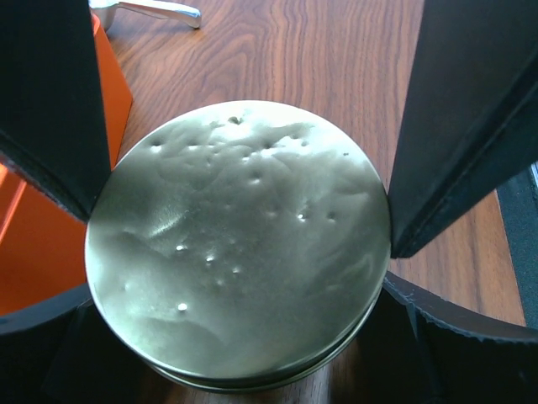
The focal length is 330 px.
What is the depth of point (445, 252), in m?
0.157
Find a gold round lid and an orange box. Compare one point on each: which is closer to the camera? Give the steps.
Gold round lid: pixel (238, 236), depth: about 8.1 cm
Orange box: pixel (42, 239), depth: about 12.5 cm
Comparison: 8.1 < 12.5
Closer to the camera: gold round lid
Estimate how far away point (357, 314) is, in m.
0.072
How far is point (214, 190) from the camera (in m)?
0.088
